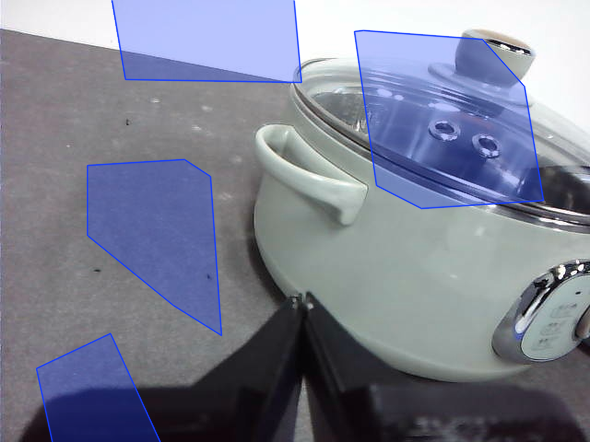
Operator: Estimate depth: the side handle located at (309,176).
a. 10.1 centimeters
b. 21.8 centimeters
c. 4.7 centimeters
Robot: b
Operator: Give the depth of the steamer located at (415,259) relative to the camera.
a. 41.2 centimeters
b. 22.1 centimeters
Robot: b
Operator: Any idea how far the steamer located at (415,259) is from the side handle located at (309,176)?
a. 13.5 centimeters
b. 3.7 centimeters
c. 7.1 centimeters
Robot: c
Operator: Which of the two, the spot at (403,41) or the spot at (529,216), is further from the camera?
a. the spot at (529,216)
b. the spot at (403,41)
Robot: b
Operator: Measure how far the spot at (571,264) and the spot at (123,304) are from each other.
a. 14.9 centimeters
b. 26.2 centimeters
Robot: b
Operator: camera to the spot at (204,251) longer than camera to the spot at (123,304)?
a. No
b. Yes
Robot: b
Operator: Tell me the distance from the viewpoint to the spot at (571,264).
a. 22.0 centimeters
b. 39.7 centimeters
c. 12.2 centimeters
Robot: a
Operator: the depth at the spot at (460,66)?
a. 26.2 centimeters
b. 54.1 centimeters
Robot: a
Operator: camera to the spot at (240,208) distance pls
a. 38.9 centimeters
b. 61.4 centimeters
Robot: a
